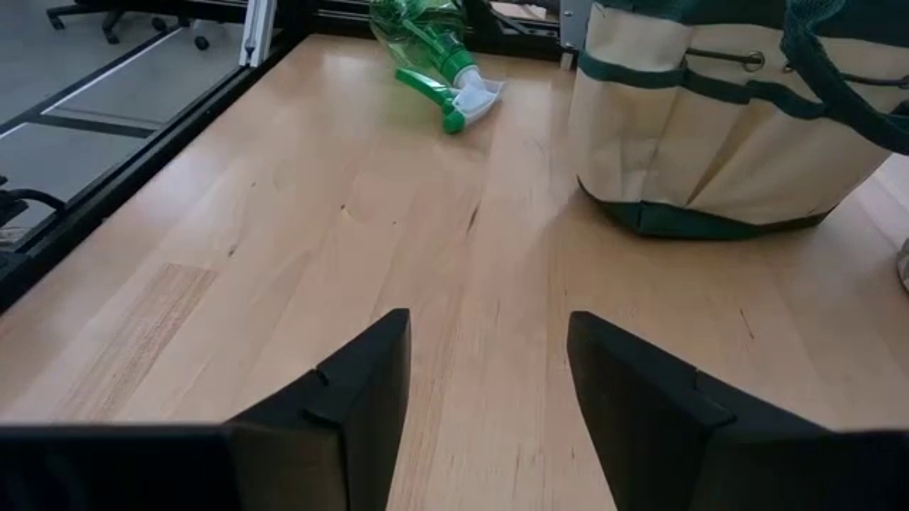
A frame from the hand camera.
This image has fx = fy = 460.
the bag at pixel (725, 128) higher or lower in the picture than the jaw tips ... Higher
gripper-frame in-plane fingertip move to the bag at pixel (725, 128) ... Right: 13.9cm; up: 3.1cm
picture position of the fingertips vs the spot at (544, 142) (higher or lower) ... Lower
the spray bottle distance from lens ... 43.1cm
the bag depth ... 25.2cm
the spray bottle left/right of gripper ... Left
